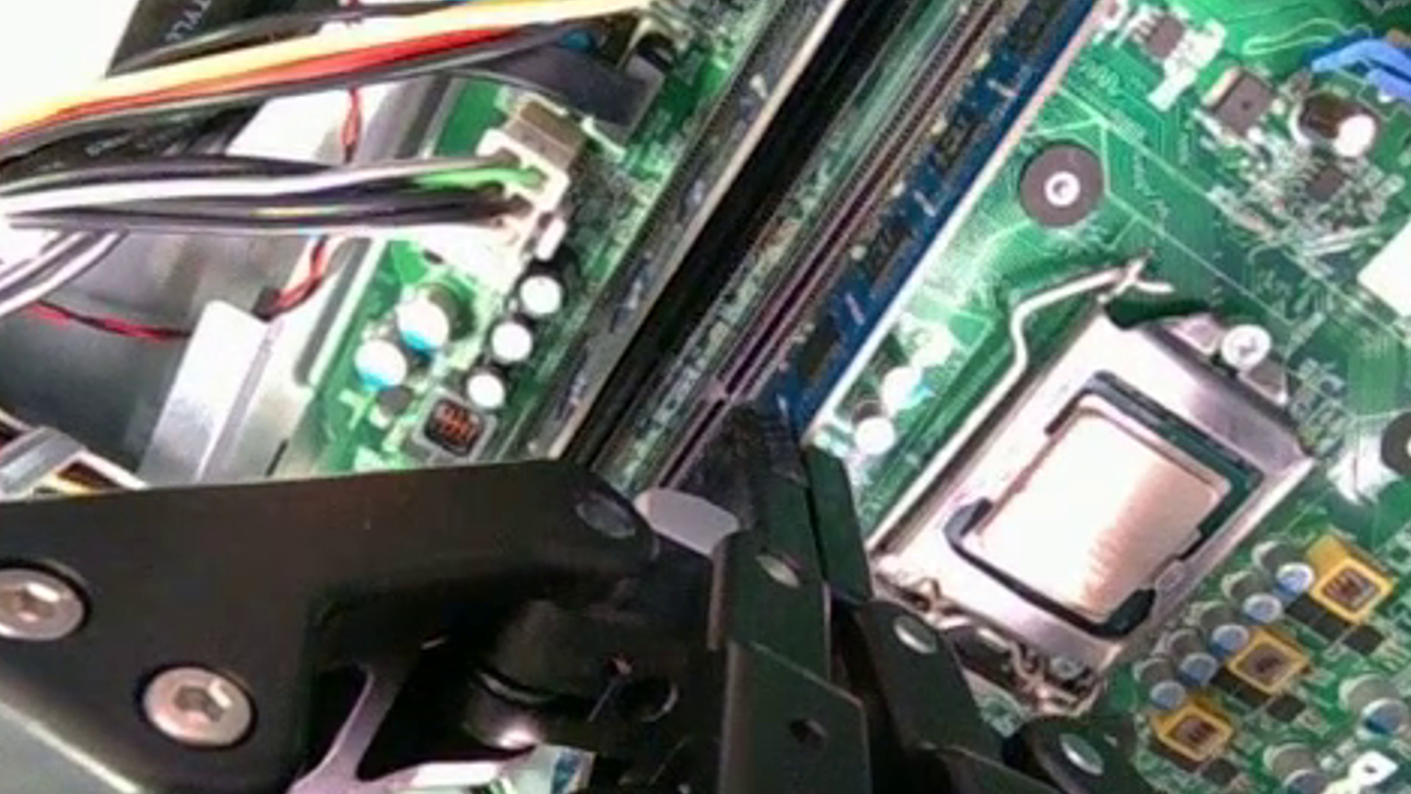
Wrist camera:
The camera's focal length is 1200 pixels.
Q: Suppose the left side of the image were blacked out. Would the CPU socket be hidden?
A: No.
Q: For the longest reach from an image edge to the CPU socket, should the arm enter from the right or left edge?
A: Left.
